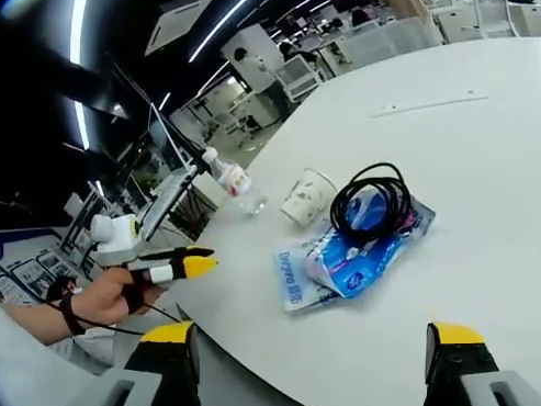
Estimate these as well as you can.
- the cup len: 8 cm.
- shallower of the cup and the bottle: The cup.
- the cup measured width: 5 cm.
